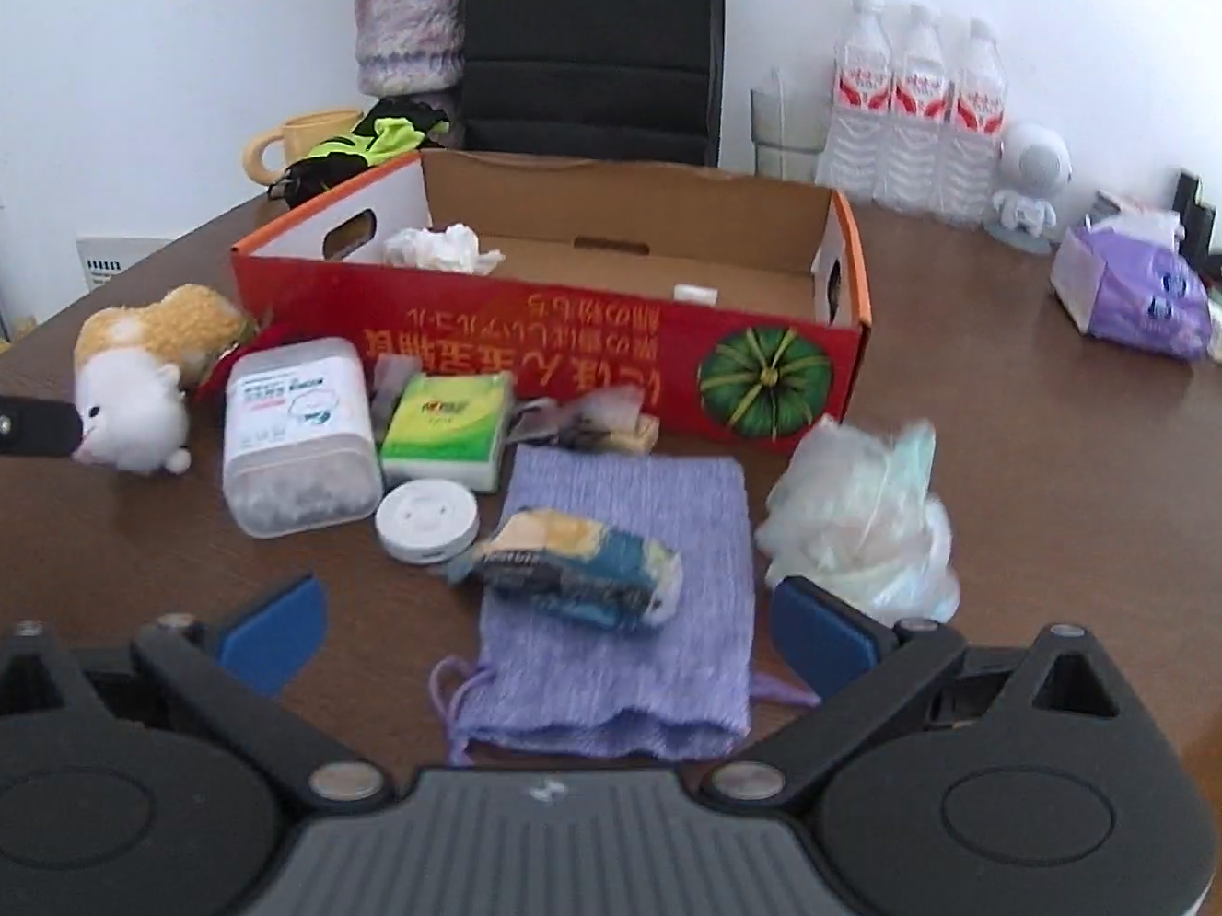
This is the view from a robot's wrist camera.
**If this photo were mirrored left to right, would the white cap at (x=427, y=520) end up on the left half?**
No.

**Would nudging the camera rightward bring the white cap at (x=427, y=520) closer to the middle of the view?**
No.

